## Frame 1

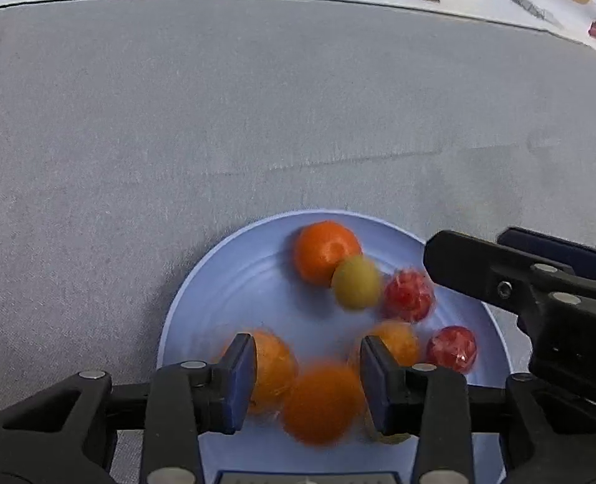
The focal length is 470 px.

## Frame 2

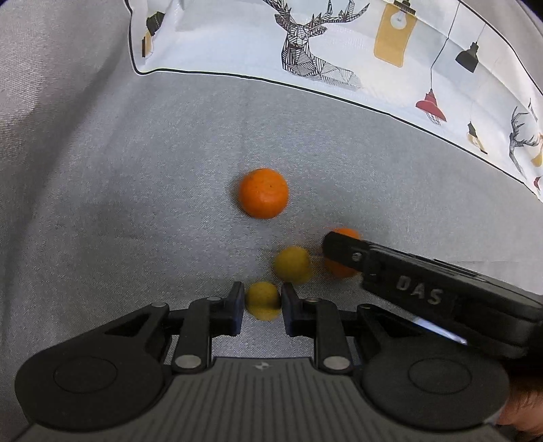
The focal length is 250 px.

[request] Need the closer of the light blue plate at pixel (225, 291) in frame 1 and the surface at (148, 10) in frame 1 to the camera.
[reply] the light blue plate at pixel (225, 291) in frame 1
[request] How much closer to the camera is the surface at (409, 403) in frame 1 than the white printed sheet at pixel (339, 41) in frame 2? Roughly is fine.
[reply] 21 centimetres
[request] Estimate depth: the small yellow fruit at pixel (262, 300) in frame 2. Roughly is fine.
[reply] 13 centimetres
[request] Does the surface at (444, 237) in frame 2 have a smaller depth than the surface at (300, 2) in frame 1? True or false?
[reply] true
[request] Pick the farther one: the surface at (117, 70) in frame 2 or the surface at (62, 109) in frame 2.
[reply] the surface at (117, 70) in frame 2
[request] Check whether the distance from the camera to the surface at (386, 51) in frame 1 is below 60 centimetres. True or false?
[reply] true
